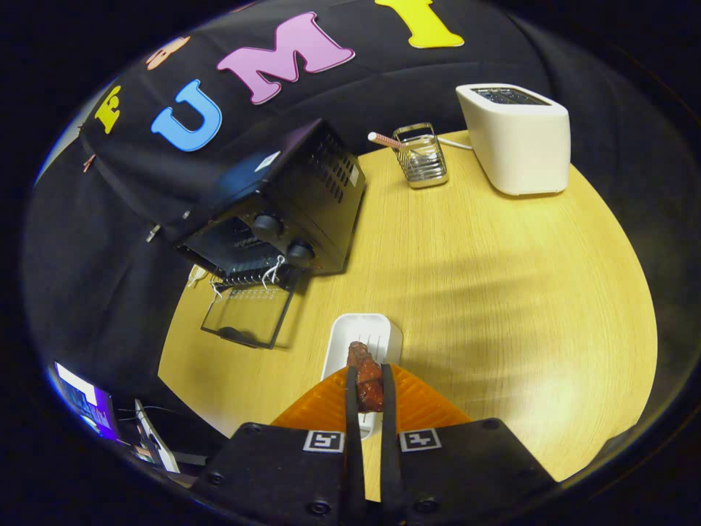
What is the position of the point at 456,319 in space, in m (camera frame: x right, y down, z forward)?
(0.116, 0.071, 0.239)

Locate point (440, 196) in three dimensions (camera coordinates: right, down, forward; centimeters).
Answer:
(14.4, -12.6, 35.5)

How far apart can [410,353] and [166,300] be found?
3.923 ft

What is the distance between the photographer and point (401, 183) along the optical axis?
1.393ft

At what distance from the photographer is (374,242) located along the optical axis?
367 millimetres

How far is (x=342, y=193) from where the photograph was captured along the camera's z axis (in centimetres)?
36.6

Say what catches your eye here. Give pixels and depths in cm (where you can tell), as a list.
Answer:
- wire holder (422, 155)
- wooden table (492, 292): 23.3 cm
- small white tray (360, 336)
- lit screen (86, 405)
- white slot toaster (517, 139): 18.5 cm
- black toaster oven (280, 204): 25.2 cm

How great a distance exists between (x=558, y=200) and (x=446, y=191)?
18.7 cm

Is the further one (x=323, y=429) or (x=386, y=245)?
(x=386, y=245)

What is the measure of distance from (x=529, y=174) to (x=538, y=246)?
10.8cm

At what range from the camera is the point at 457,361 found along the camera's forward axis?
211 millimetres

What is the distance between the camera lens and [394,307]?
0.943 feet

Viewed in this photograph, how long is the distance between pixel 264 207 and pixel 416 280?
208 mm

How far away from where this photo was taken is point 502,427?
4.9cm

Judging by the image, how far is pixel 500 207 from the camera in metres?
0.286

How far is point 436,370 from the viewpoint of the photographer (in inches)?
8.56

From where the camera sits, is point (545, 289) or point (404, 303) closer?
point (545, 289)
